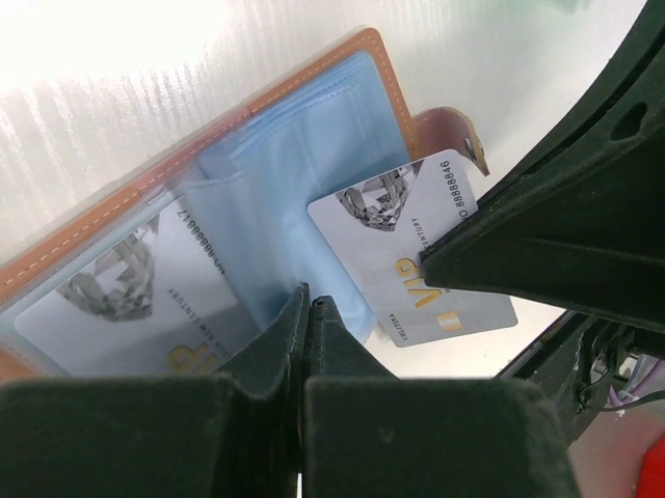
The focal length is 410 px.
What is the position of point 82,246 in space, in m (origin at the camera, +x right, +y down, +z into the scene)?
(-0.064, -0.002, 0.102)

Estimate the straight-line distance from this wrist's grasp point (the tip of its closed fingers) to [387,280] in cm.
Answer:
2.9

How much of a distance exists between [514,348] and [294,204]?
20.5 centimetres

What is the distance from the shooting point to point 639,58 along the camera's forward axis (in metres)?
0.095

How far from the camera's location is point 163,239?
11.2 centimetres

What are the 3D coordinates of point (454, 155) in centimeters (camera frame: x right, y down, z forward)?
(3.6, -3.0, 12.1)

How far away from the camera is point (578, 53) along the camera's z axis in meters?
0.237

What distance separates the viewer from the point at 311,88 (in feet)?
0.429

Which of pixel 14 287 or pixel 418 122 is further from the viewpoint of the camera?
pixel 418 122

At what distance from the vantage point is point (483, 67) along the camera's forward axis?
7.45 inches

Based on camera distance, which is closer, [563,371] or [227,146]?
[227,146]

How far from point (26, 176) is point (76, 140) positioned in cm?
1.4

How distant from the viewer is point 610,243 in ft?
0.376

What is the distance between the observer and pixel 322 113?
5.27 inches

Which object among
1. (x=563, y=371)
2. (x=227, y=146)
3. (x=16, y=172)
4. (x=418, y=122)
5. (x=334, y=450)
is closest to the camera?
(x=334, y=450)

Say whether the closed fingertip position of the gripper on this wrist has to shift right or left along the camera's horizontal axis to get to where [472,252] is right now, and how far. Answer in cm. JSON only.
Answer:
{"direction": "right", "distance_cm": 5.1}

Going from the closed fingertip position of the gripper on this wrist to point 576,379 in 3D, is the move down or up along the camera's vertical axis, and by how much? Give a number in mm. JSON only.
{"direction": "down", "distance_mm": 90}

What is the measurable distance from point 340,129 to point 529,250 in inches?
2.88

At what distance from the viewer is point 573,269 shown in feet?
0.409

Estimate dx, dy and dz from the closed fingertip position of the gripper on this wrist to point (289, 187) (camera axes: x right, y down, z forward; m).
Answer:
(-0.009, -0.041, -0.015)

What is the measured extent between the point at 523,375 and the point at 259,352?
0.271 meters

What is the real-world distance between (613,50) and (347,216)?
24.4 centimetres

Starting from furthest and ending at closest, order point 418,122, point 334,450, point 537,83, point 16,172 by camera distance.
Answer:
point 537,83, point 418,122, point 16,172, point 334,450

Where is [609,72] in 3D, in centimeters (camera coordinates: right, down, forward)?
(7.2, -4.8, 10.5)

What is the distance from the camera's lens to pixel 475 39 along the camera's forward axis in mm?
182

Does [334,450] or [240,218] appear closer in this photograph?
[334,450]
